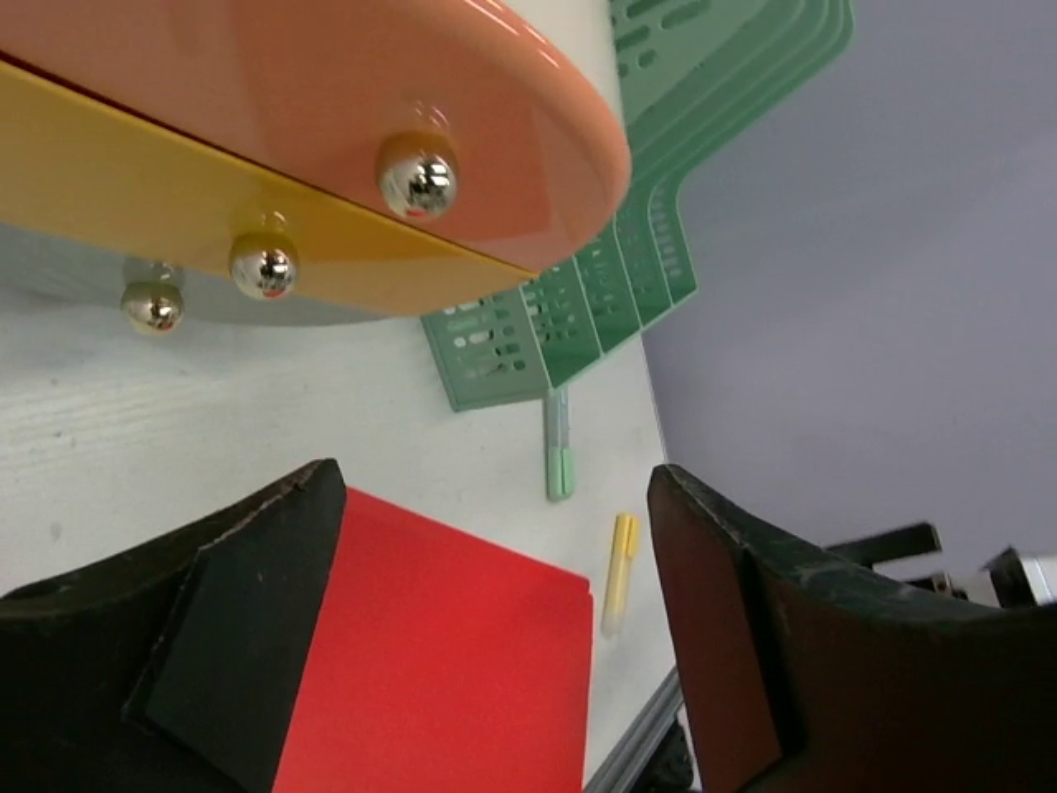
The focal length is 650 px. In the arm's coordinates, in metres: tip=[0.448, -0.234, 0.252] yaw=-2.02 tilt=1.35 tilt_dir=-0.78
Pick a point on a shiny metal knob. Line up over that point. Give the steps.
Shiny metal knob: pixel (261, 256)
Spot straight below the gripper: (76, 530)
Offset right in the picture ≈ -0.014 m (measured in the arm's xy plane; from this camera angle, the point appears right of the landing spot)
Offset up in the picture ≈ 0.079 m
Picture right, in the arm's axes = (cos(yaw), sin(yaw)) = (cos(-2.02), sin(-2.02)) = (-0.434, -0.901)
Picture up, in the arm's axes = (-sin(yaw), cos(yaw)) = (0.901, -0.434)
Move = offset right × picture right + offset up × picture up = -0.014 × (-0.434, -0.901) + 0.079 × (0.901, -0.434) = (0.077, -0.022) m
Goal = tip + move = (0.448, -0.234) + (0.077, -0.022) = (0.525, -0.256) m
Length of the move = √(0.077² + (-0.022)²) = 0.080 m
Lined up already (within 0.02 m)? 0.080 ≥ 0.02, so no
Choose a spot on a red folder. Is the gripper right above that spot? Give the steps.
Red folder: pixel (446, 678)
Spot straight below the gripper: (76, 530)
Offset right in the picture ≈ 0.235 m
Offset up in the picture ≈ -0.079 m
Picture right, in the arm's axes = (cos(yaw), sin(yaw)) = (cos(-2.02), sin(-2.02)) = (-0.434, -0.901)
Picture up, in the arm's axes = (-sin(yaw), cos(yaw)) = (0.901, -0.434)
Move = offset right × picture right + offset up × picture up = 0.235 × (-0.434, -0.901) + (-0.079) × (0.901, -0.434) = (-0.173, -0.177) m
Goal = tip + move = (0.448, -0.234) + (-0.173, -0.177) = (0.275, -0.411) m
Length of the move = √((-0.173)² + (-0.177)²) = 0.248 m
Lined up (within 0.02 m)? 0.248 ≥ 0.02, so no
